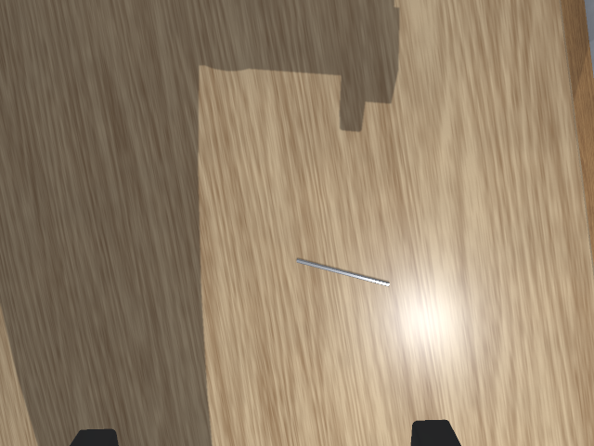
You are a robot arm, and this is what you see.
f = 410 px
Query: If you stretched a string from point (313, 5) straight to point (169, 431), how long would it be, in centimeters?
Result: My estimate is 42.9 centimeters.
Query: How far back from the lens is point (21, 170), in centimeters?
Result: About 42.3 centimeters from the camera.
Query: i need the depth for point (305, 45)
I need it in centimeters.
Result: Roughly 35.0 centimeters.
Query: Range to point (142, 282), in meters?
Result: Around 0.406 meters.
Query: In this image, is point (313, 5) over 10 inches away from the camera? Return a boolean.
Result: True
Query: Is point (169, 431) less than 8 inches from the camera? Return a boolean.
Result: False
